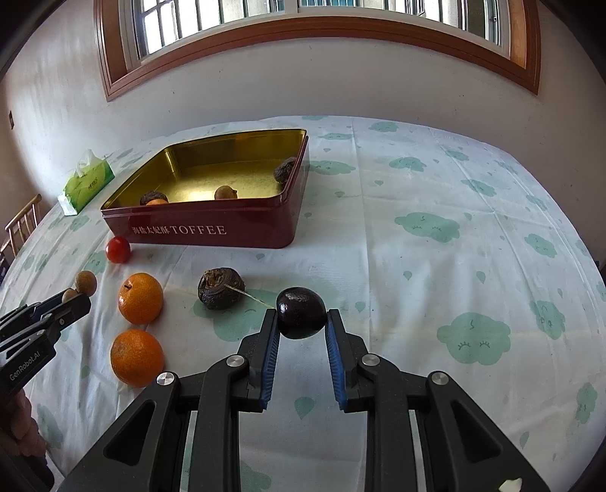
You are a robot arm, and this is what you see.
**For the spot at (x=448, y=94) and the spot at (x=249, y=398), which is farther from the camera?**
When the spot at (x=448, y=94) and the spot at (x=249, y=398) are compared by camera distance, the farther is the spot at (x=448, y=94).

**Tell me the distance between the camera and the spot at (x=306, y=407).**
Along the camera's viewing axis, the spot at (x=306, y=407) is 0.116 meters out.

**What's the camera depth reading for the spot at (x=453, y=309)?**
The spot at (x=453, y=309) appears at a camera distance of 0.149 meters.

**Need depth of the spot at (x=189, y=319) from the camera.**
From the viewpoint of this photo, the spot at (x=189, y=319) is 0.159 meters away.

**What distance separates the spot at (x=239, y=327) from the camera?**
The spot at (x=239, y=327) has a depth from the camera of 0.154 meters.

